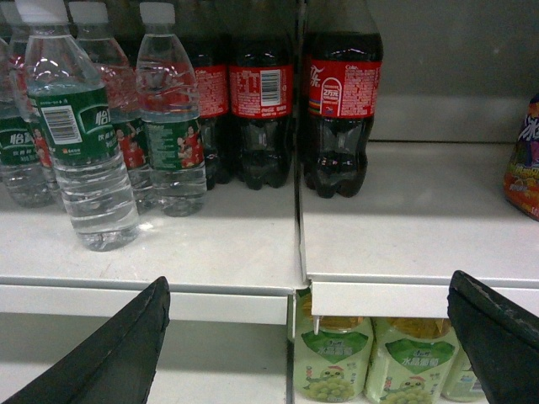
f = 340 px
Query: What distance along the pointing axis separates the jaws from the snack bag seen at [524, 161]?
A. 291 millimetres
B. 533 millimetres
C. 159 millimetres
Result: A.
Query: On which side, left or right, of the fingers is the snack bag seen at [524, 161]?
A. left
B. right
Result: B.
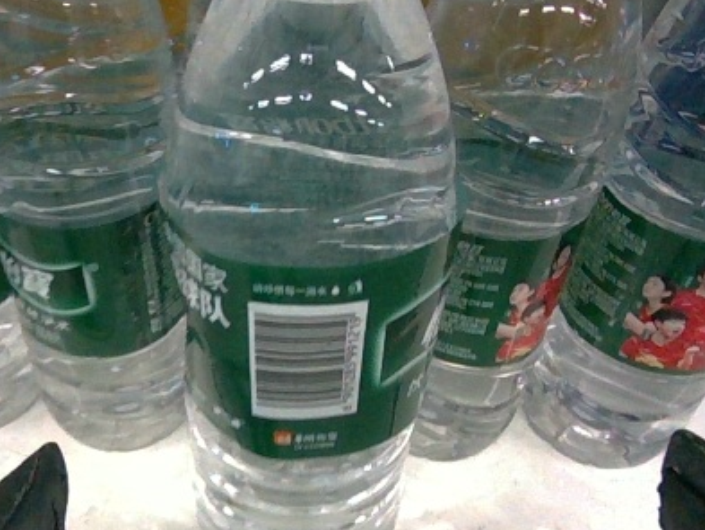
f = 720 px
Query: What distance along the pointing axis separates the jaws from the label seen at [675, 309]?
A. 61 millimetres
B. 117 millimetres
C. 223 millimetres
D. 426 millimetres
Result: B.
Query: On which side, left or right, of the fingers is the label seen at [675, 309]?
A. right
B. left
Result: A.
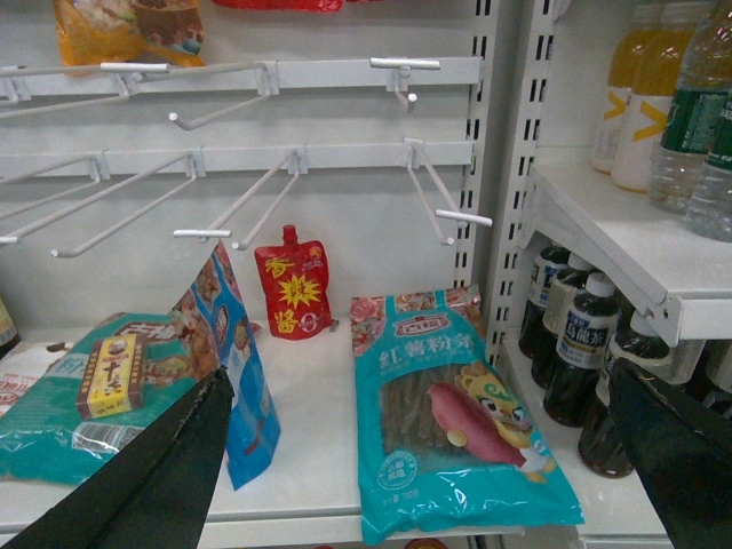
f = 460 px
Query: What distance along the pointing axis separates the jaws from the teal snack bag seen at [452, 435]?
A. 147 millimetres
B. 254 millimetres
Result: B.
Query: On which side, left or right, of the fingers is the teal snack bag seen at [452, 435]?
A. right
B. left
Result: A.
